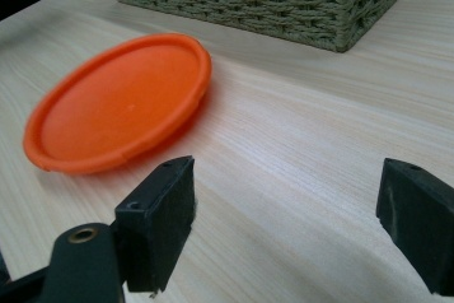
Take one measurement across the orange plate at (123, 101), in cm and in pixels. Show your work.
Real size ≈ 14.2 cm
Edges: (29, 156), (207, 54)
Size in pixels = √((207 − 29)² + (156 − 54)²) = 205 px
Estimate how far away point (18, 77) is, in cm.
32.8
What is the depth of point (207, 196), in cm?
15.9
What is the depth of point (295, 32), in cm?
22.6
